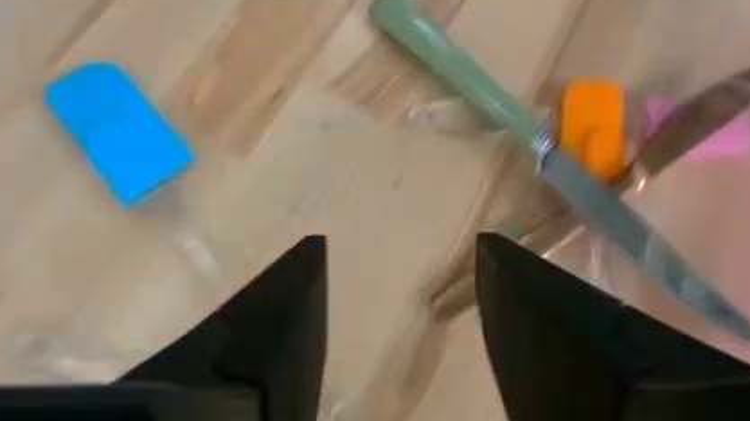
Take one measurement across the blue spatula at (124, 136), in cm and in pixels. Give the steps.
Actual span ≈ 9.1 cm
Opposite edges: (73, 70), (212, 249)
Span in pixels = √((212 − 73)² + (249 − 70)²) = 227 px
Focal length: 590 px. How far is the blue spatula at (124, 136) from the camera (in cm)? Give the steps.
Depth = focal length × actual span ÷ span in pixels = 590 × 9.1 ÷ 227 = 23.7 cm
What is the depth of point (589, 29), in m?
0.30
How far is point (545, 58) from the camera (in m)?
0.29
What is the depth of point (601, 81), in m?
0.29
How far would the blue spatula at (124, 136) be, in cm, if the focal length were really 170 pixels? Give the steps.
Depth = focal length × actual span ÷ span in pixels = 170 × 9.1 ÷ 227 = 6.8 cm
